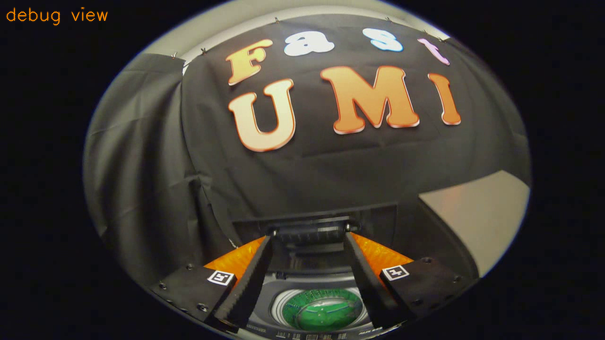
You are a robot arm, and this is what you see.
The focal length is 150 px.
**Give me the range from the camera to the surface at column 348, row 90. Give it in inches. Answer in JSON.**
{"answer_in": 19.3}

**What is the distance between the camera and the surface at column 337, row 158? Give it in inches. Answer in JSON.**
{"answer_in": 23.0}

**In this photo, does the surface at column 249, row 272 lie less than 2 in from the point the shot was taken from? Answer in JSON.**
{"answer": false}

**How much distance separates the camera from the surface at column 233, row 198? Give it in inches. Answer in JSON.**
{"answer_in": 29.4}

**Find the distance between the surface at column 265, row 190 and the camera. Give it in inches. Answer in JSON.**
{"answer_in": 27.6}

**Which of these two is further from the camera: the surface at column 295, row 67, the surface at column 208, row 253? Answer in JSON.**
{"answer": "surface at column 208, row 253"}

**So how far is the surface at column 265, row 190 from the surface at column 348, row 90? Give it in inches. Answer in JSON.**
{"answer_in": 24.0}

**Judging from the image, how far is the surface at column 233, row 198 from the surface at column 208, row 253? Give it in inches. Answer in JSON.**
{"answer_in": 15.4}

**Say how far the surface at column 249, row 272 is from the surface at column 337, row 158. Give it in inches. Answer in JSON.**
{"answer_in": 21.7}

